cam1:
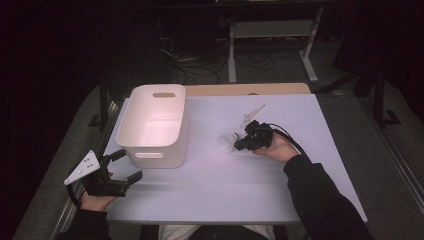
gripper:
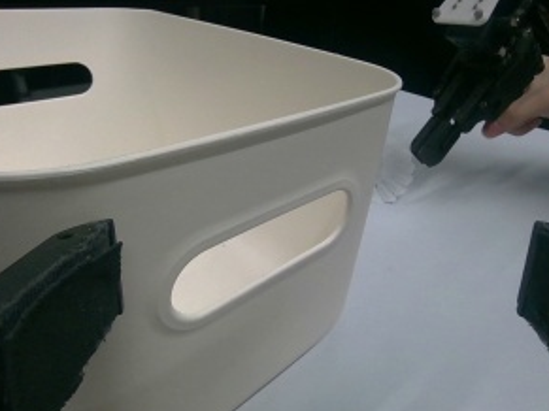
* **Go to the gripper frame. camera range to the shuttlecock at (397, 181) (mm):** 419
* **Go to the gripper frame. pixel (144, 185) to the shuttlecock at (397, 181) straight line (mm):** 357
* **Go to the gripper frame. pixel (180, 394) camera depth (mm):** 153
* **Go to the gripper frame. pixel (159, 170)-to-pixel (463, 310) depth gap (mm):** 161
